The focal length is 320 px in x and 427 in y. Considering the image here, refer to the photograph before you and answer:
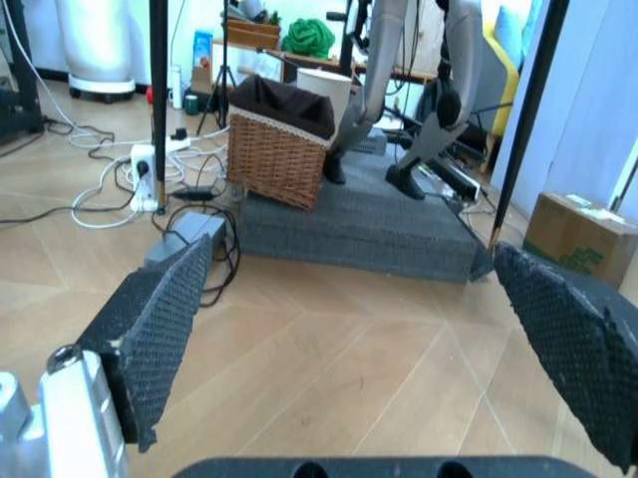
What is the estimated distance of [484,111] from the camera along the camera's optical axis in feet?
6.41

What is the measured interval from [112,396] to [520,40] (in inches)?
111.63

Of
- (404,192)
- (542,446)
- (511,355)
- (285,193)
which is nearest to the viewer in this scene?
(542,446)

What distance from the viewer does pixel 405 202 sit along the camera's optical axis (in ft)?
4.03

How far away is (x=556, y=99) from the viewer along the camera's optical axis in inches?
59.76

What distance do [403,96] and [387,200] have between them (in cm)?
152.7

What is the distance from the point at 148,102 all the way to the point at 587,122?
8.555 feet

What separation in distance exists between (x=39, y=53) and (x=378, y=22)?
2698mm

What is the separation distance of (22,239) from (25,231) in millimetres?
38

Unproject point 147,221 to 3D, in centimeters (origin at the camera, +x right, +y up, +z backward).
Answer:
(-57.6, 5.0, -109.7)

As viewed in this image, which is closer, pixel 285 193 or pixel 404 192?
pixel 285 193

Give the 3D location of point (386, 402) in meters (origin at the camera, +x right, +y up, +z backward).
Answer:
(0.150, -0.258, -0.686)

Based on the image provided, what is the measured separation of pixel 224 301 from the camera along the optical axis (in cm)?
85.3

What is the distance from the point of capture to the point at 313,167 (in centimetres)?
99.5

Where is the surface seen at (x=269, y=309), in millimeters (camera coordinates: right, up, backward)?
(-122, -135, -856)

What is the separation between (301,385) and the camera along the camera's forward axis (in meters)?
0.69

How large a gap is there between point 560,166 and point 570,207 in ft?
1.43

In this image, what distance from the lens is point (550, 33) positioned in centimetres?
97.7

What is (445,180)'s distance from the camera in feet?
5.10

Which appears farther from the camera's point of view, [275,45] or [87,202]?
[275,45]

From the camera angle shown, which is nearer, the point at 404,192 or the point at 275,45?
the point at 404,192

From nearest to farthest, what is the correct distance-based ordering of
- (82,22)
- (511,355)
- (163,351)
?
(163,351)
(511,355)
(82,22)

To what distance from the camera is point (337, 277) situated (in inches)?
39.61
